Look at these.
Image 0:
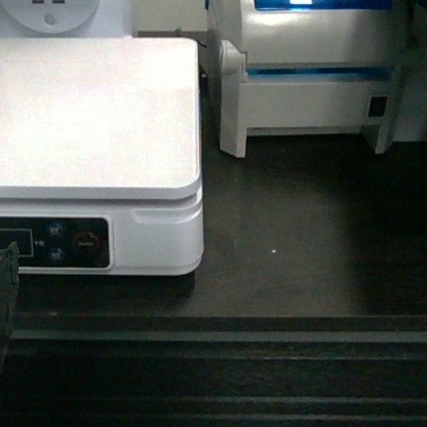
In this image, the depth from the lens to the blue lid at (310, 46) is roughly 19.0 inches.
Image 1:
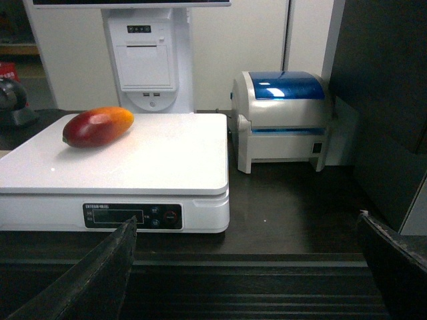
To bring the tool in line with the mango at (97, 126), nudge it left.
